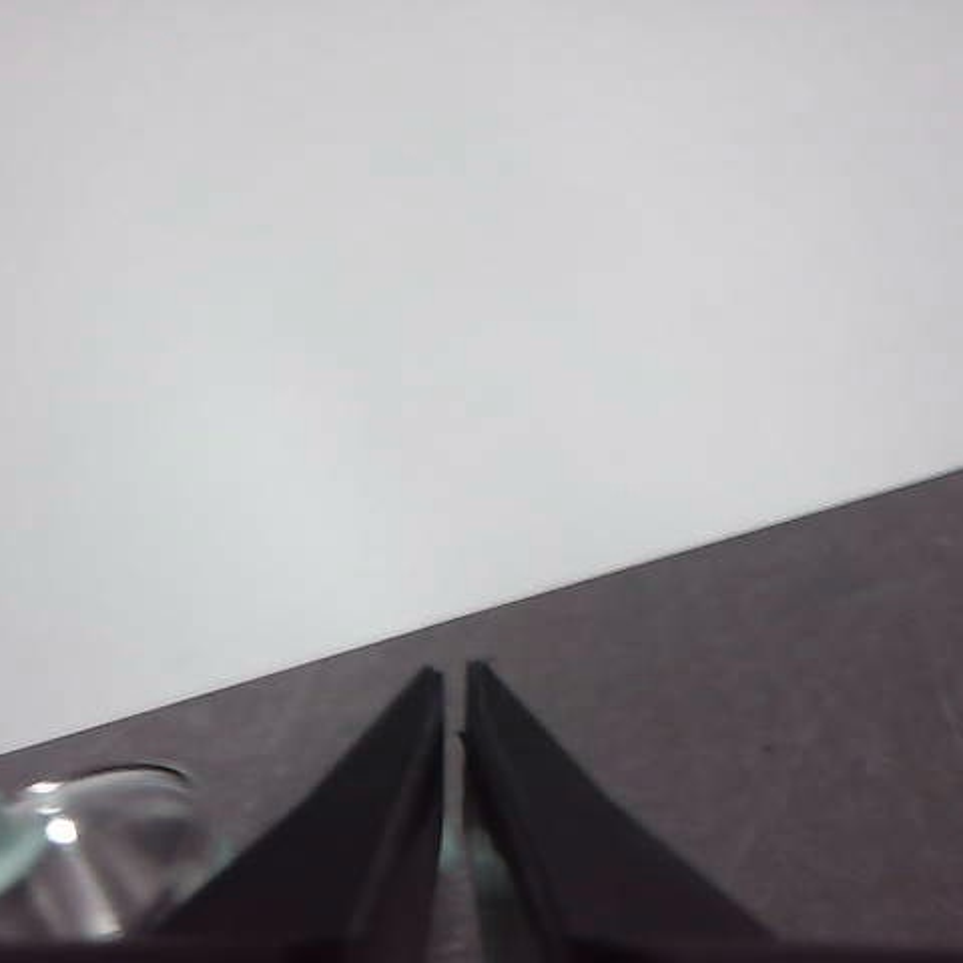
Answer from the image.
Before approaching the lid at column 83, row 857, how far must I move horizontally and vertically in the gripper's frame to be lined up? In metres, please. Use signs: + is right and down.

[-0.147, 0.201]

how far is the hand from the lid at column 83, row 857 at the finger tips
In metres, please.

0.307

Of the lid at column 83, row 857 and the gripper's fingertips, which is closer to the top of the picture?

the gripper's fingertips

